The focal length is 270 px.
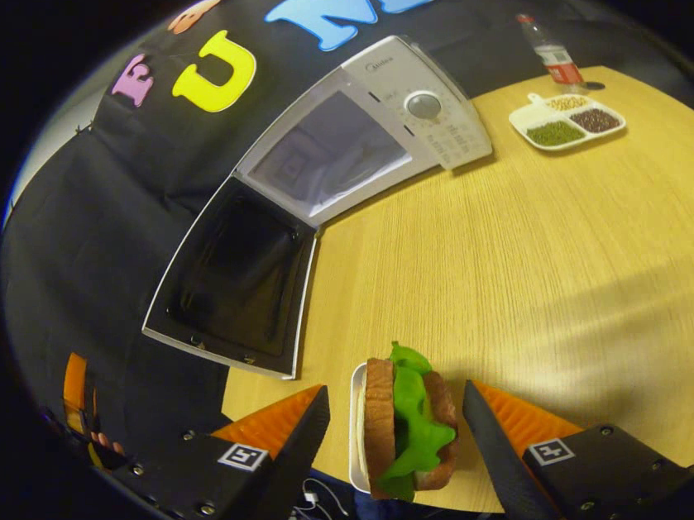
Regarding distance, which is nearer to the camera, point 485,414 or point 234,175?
point 485,414

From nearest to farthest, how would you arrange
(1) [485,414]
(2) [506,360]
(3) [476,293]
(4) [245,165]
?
(1) [485,414] → (2) [506,360] → (3) [476,293] → (4) [245,165]

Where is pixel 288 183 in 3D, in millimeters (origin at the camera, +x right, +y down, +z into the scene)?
(-114, -162, 478)

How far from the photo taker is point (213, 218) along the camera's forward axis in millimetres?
387

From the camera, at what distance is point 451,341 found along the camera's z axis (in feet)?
0.74

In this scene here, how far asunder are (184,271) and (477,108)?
2.022 feet

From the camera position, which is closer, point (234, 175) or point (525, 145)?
point (525, 145)

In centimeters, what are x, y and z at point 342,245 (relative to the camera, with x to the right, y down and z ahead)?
(-0.9, -2.8, 46.7)

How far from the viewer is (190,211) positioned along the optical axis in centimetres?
99.9

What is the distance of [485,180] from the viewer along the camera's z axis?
0.30 m

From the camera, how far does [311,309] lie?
437mm

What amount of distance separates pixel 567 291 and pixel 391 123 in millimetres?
311

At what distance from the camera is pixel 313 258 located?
1.669 ft

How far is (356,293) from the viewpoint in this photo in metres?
0.37

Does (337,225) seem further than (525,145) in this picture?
Yes

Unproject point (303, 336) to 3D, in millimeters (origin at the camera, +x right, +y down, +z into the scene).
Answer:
(-74, 138, 408)

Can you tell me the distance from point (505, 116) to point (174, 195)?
1166 millimetres

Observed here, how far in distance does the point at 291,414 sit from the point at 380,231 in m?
0.34

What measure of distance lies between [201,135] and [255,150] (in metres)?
0.56

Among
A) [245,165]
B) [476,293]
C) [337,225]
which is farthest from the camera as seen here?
[337,225]

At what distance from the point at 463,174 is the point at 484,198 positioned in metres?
0.07

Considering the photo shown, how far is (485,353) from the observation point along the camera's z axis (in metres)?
0.19

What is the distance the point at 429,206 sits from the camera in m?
0.35
